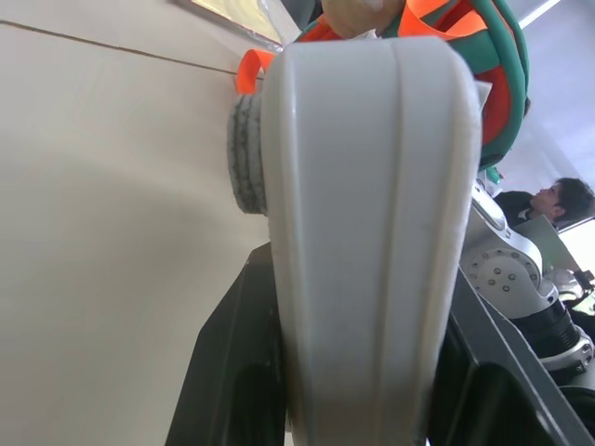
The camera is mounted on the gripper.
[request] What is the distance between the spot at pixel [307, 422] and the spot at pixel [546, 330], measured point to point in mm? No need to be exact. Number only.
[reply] 270
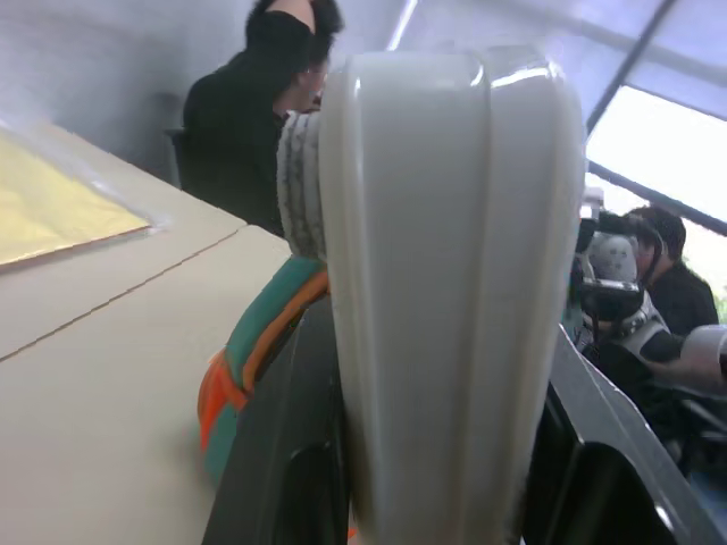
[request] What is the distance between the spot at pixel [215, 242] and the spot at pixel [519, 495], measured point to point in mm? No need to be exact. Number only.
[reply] 577
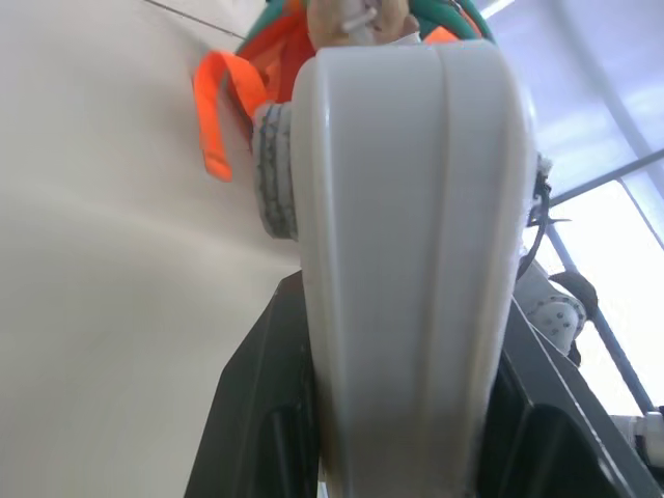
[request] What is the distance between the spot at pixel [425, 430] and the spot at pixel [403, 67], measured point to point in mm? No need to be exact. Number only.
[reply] 53
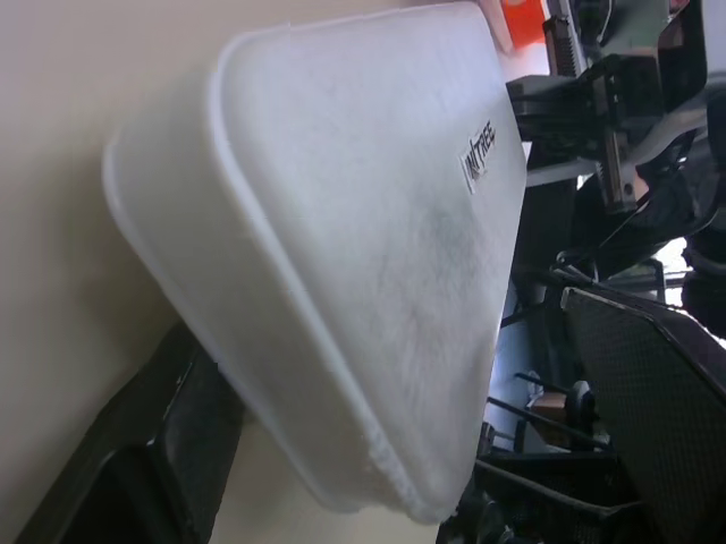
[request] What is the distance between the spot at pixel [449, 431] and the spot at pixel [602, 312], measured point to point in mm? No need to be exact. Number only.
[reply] 39
